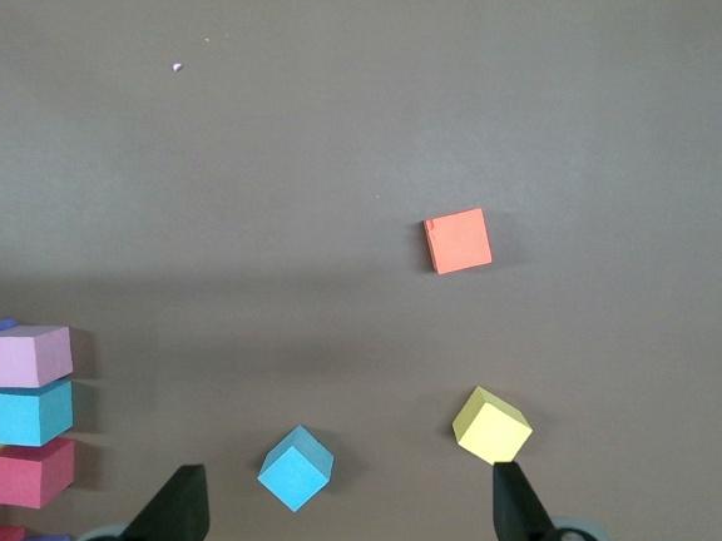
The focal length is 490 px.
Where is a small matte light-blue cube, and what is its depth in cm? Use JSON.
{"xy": [296, 471], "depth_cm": 55.6}
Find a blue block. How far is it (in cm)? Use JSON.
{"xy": [25, 416], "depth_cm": 55.1}
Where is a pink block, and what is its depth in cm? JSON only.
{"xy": [28, 475], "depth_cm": 56.0}
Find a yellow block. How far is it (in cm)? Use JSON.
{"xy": [490, 428], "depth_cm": 54.5}
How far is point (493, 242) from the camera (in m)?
0.575
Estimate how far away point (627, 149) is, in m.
0.558
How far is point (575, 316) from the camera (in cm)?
58.6
